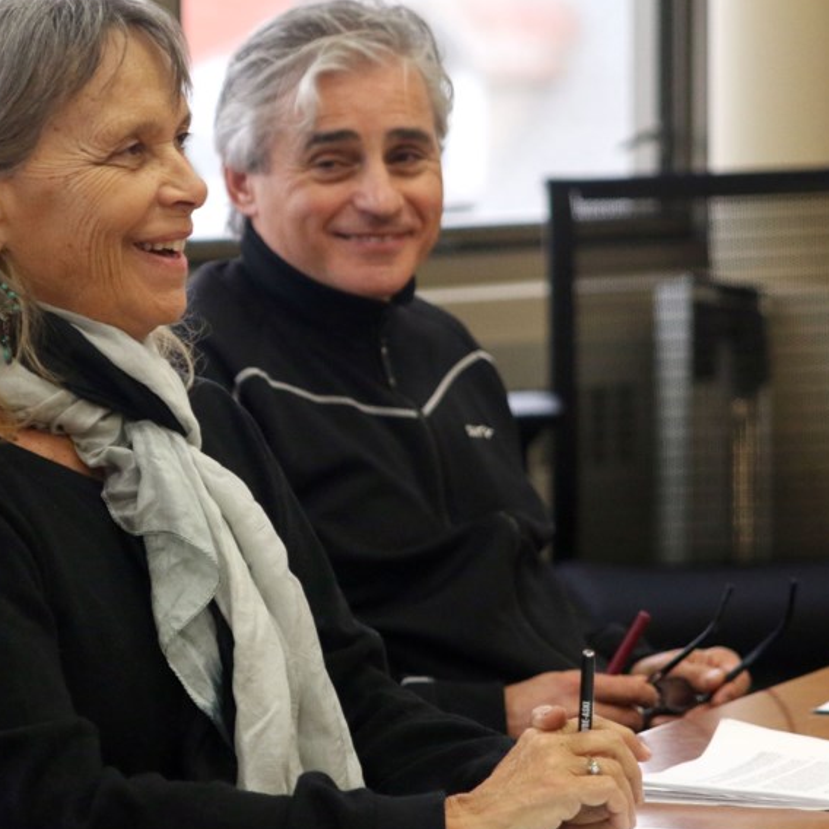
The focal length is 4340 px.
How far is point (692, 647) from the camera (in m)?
3.541
